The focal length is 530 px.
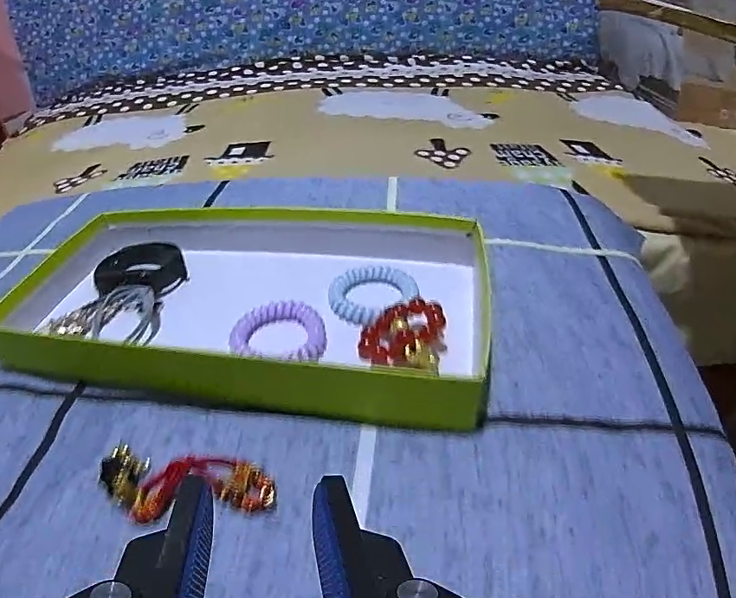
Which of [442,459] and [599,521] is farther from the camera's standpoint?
[442,459]

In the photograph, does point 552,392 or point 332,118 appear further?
point 332,118

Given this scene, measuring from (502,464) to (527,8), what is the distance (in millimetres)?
1433

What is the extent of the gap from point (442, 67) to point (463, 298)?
3.706 ft

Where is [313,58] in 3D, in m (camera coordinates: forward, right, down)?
(1.342, -0.122, -0.655)

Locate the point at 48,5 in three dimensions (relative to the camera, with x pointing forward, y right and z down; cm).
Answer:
(117.2, -85.8, -89.5)

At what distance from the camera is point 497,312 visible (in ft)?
1.002

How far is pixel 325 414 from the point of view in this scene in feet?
0.777

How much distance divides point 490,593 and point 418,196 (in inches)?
13.03

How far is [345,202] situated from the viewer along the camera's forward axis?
1.406ft

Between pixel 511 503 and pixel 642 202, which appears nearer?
pixel 511 503

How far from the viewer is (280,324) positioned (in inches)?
11.64

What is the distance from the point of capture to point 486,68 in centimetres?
127.1

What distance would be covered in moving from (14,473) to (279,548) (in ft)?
0.445

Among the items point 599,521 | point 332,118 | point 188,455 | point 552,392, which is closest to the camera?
point 599,521

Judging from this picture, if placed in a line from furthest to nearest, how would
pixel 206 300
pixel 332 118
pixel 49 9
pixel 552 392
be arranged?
pixel 49 9 > pixel 332 118 > pixel 206 300 > pixel 552 392

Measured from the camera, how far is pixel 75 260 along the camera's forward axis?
1.127ft

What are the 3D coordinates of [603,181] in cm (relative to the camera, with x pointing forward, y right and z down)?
(67.6, 33.0, -16.6)

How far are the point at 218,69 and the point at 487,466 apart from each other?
139.0cm

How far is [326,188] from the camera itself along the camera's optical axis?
0.457 meters

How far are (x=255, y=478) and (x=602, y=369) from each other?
0.606 ft

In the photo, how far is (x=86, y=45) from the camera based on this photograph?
1262 mm

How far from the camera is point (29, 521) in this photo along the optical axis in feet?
0.590
